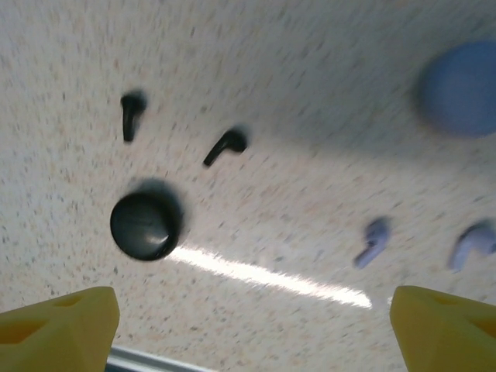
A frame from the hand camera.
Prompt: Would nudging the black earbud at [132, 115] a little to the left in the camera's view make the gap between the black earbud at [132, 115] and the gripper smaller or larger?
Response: larger

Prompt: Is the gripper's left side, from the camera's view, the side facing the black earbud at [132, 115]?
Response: yes

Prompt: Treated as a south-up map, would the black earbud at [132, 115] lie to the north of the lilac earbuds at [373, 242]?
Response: no

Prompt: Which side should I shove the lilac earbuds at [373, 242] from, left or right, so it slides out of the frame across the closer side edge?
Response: left

